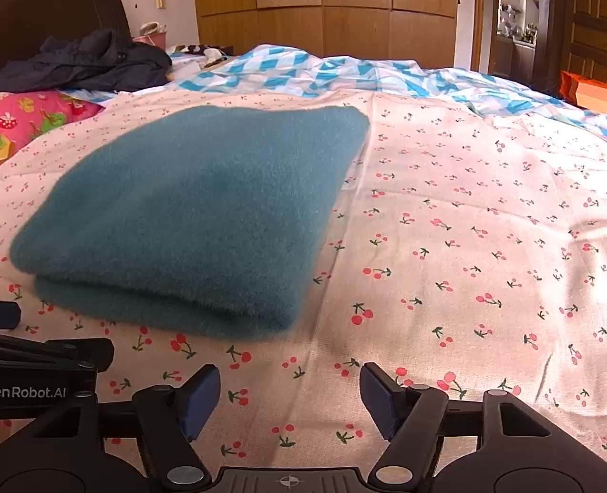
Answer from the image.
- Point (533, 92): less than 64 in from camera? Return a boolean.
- True
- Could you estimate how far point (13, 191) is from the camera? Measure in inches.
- I'd estimate 15.3 in.
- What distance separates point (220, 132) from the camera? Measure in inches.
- Point (220, 132) sits about 11.0 in away.
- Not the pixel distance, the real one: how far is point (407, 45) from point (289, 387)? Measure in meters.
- Somewhere around 2.320 m.
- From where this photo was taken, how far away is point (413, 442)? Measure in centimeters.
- It's 6.3 cm away.
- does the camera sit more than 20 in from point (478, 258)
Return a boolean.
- False
